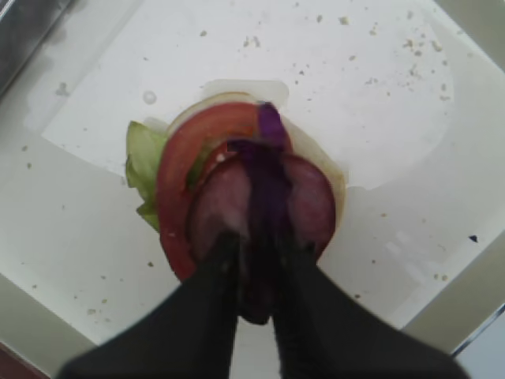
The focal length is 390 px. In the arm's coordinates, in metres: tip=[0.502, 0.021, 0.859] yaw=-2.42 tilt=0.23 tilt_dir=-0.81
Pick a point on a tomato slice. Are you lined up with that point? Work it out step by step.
Tomato slice: at (177, 181)
Going straight down, the gripper lands at: (255, 208)
Offset right in the picture ~ -0.032 m
Offset up in the picture ~ 0.019 m
Picture right, in the arm's axes = (cos(yaw), sin(yaw)) = (cos(-2.42), sin(-2.42)) = (-0.751, -0.661)
Picture up, in the arm's axes = (-sin(yaw), cos(yaw)) = (0.661, -0.751)
Move = offset right * picture right + offset up * picture up = -0.032 * (-0.751, -0.661) + 0.019 * (0.661, -0.751) = (0.037, 0.007) m
New position = tip + move = (0.502, 0.021) + (0.037, 0.007) = (0.539, 0.028) m
Length of the move = sqrt(0.037**2 + 0.007**2) = 0.038 m
Lined up (within 0.02 m)? 0.038 >= 0.02, so no
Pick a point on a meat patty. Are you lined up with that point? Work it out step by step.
Meat patty: at (312, 205)
Going straight down, the gripper lands at: (255, 208)
Offset right in the picture ~ 0.022 m
Offset up in the picture ~ 0.010 m
Picture right, in the arm's axes = (cos(yaw), sin(yaw)) = (cos(-2.42), sin(-2.42)) = (-0.751, -0.661)
Picture up, in the arm's axes = (-sin(yaw), cos(yaw)) = (0.661, -0.751)
Move = offset right * picture right + offset up * picture up = 0.022 * (-0.751, -0.661) + 0.010 * (0.661, -0.751) = (-0.010, -0.022) m
New position = tip + move = (0.502, 0.021) + (-0.010, -0.022) = (0.492, -0.001) m
Length of the move = sqrt((-0.010)**2 + (-0.022)**2) = 0.024 m
Lined up (within 0.02 m)? 0.024 >= 0.02, so no
